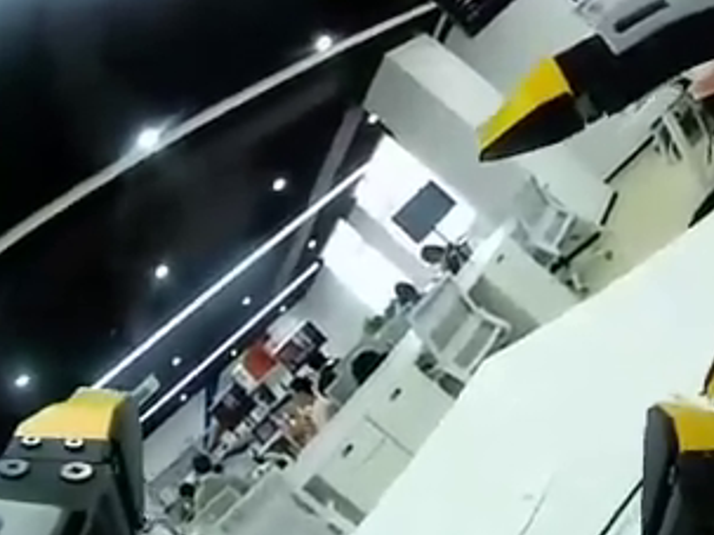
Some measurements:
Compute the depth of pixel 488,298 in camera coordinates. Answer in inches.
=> 128.8 inches
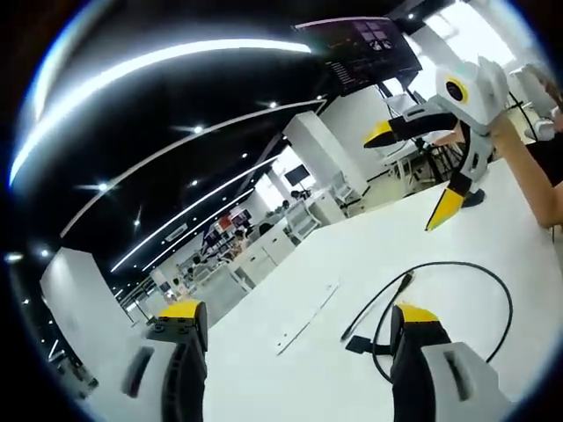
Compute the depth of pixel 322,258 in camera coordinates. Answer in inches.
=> 31.0 inches
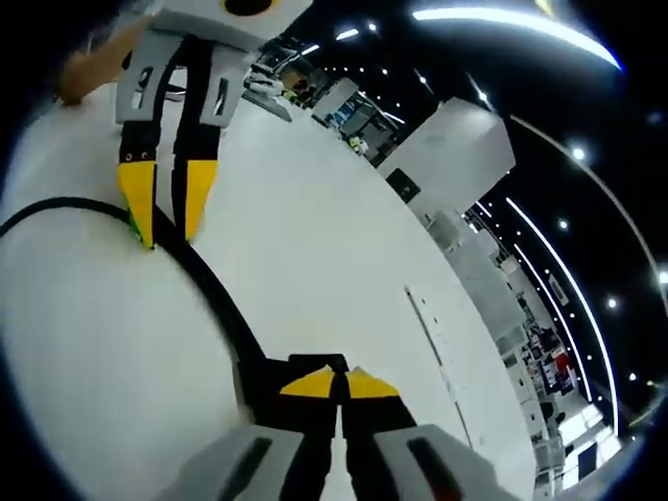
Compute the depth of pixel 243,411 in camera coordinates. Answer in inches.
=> 3.2 inches
